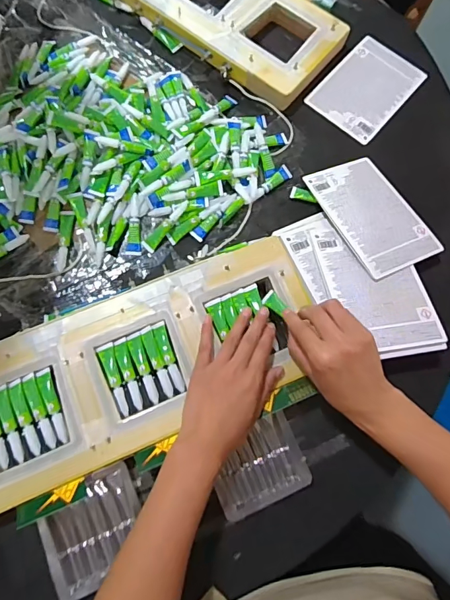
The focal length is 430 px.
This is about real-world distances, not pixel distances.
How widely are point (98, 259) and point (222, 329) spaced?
0.189 metres

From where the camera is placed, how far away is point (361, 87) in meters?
0.641

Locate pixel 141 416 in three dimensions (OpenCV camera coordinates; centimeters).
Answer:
(-9.3, 12.6, 48.8)

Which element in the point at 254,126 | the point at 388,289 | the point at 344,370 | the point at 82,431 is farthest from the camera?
the point at 254,126

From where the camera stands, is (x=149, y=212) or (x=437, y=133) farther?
(x=437, y=133)

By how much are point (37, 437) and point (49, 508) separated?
2.81 inches

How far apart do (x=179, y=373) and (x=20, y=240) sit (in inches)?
10.69

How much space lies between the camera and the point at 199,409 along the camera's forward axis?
0.446 m

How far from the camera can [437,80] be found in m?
0.647

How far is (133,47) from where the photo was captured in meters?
0.628

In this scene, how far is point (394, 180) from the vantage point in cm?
60.5

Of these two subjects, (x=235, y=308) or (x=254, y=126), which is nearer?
(x=235, y=308)

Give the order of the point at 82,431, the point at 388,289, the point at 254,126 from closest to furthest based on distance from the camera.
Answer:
1. the point at 82,431
2. the point at 388,289
3. the point at 254,126

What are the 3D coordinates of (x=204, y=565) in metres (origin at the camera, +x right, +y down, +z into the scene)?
(-0.023, 0.277, 0.489)

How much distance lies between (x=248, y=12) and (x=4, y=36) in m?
0.381

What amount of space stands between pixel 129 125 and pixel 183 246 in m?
0.183

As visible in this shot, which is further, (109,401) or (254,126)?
(254,126)

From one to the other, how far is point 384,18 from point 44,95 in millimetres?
555

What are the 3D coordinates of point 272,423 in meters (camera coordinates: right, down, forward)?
(0.054, 0.140, 0.519)

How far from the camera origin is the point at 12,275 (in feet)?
1.785

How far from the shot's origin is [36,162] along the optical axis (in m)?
0.546

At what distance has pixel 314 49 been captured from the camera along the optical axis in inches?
23.85

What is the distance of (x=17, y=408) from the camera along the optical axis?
481mm
